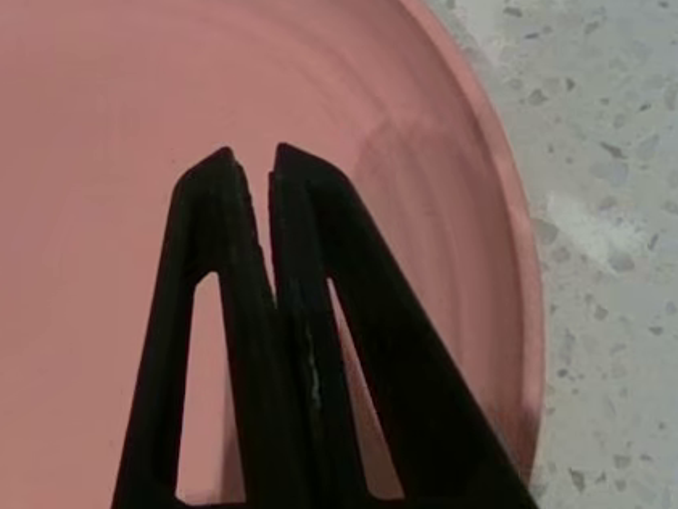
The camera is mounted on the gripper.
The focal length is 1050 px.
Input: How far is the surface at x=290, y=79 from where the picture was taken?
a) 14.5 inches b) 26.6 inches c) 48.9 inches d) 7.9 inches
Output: d
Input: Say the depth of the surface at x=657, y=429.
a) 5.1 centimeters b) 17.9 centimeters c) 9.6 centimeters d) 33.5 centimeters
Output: b
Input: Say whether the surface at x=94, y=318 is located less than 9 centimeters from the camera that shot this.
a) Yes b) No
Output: b
